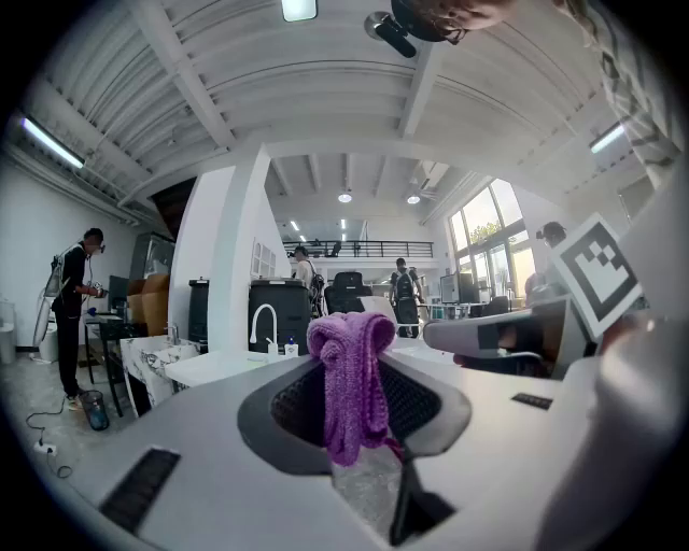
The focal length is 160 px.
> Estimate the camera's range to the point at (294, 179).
Around 19.0ft.
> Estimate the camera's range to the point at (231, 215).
Around 3.6ft.
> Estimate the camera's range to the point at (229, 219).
Around 3.6ft.
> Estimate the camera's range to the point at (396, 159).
Around 15.3ft.
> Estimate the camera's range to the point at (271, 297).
Around 4.3ft.
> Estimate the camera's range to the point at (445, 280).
Around 8.2ft.
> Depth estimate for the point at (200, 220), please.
Around 5.0ft.
